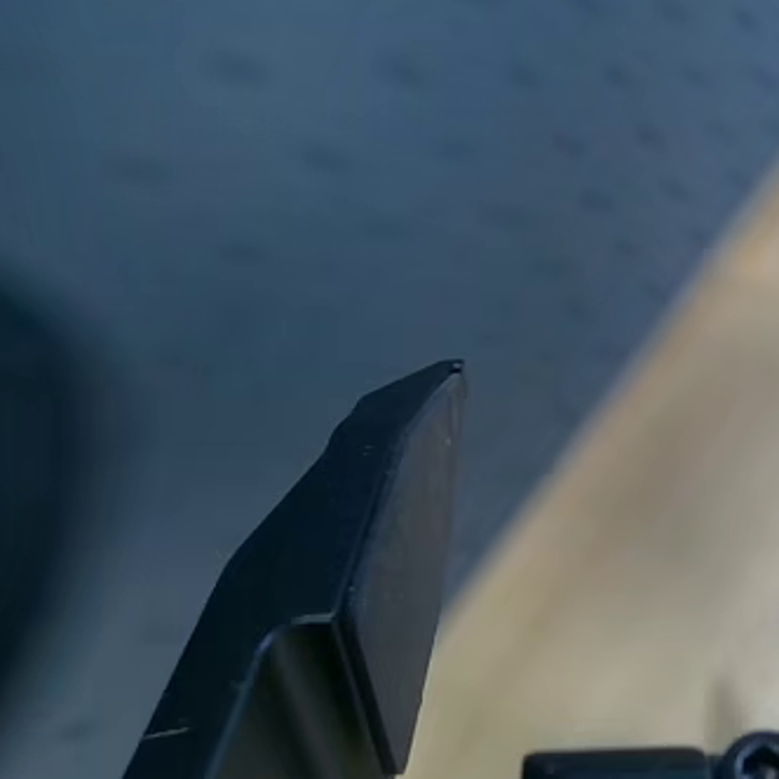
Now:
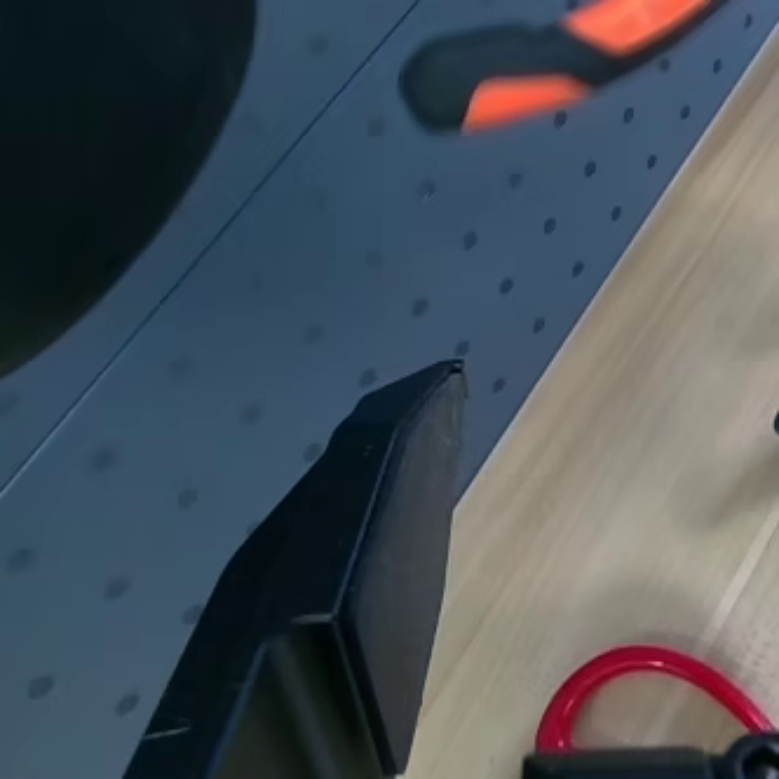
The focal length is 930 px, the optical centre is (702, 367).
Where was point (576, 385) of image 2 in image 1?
[595, 479]
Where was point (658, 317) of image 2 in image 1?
[691, 411]
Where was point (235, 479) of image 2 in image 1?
hidden
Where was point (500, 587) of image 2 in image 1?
[496, 702]
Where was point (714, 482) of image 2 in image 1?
[736, 612]
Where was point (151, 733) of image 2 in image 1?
on the gripper
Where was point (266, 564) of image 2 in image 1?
on the gripper
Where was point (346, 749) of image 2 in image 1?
on the gripper
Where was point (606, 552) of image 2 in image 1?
[613, 677]
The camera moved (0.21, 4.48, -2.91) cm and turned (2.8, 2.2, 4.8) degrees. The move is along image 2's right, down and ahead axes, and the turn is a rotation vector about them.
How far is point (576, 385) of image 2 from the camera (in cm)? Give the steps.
Match in image 1: (595, 479)
Lens distortion: small
With the camera's turn undone = (595, 479) rotated by (-2.8, -2.2, -4.8) degrees = (570, 536)
Disparity in y = 536 - 385 = 151 px
Pixels from centre = 536 - 367 = 169 px
Depth = (focal length * move down - pixels from centre * move ahead) / disparity = (930 * 4.48 - 169 * (-2.91)) / 151 = (4166.4 - (-491.79)) / 151 = 4658.19 / 151 = 30.8 cm
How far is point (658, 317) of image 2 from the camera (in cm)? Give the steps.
Match in image 1: (691, 411)
Lens distortion: small
With the camera's turn undone = (691, 411) rotated by (-2.8, -2.2, -4.8) degrees = (661, 459)
Disparity in y = 459 - 317 = 142 px
Pixels from centre = 459 - 367 = 92 px
Depth = (focal length * move down - pixels from centre * move ahead) / disparity = (930 * 4.48 - 92 * (-2.91)) / 142 = (4166.4 - (-267.72)) / 142 = 4434.12 / 142 = 31.2 cm
